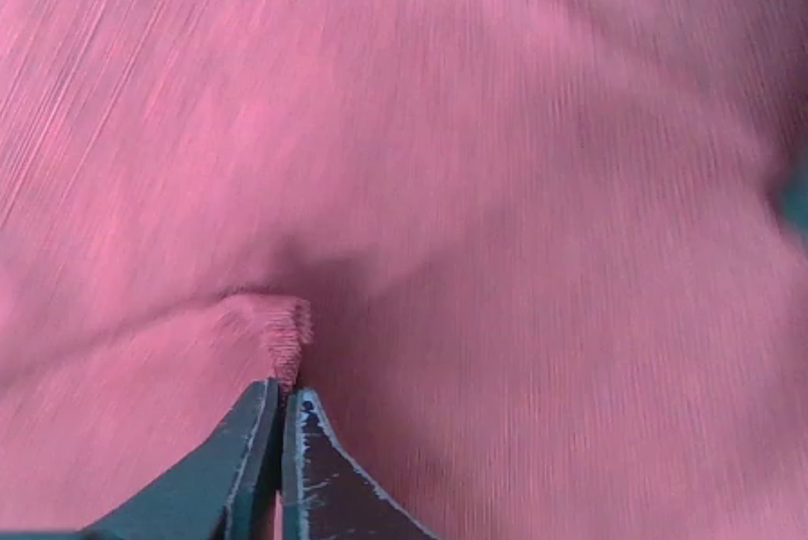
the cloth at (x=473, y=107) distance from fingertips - 3 inches
